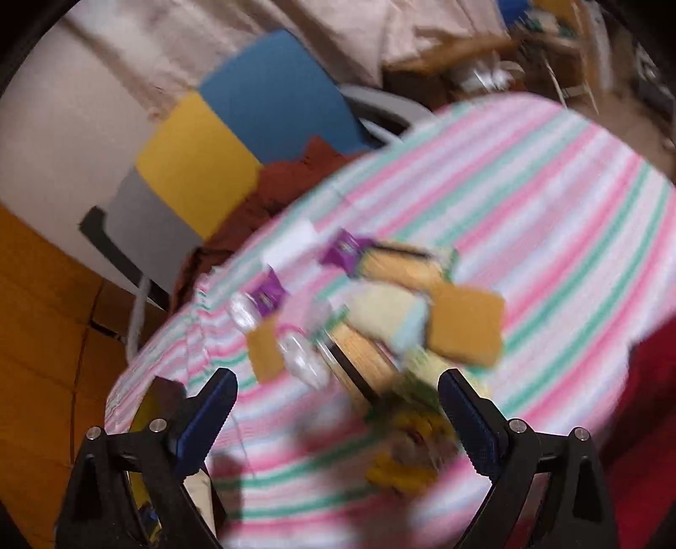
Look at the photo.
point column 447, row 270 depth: 245 millimetres
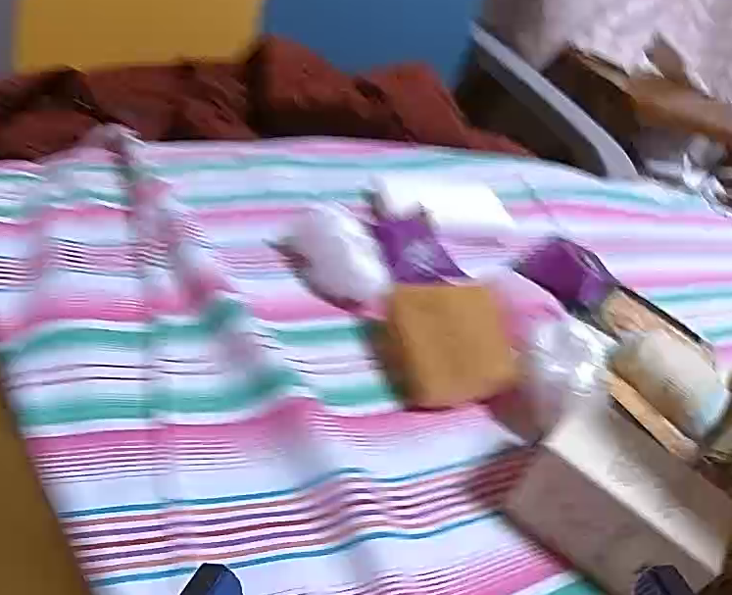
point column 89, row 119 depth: 598 millimetres
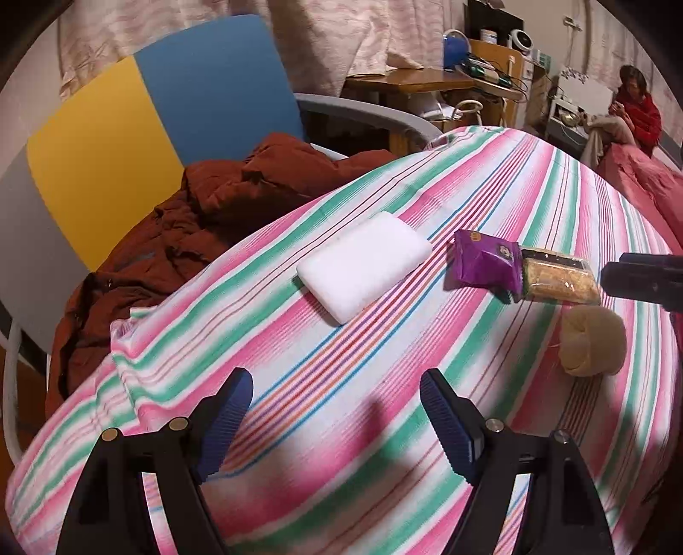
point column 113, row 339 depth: 182 millimetres
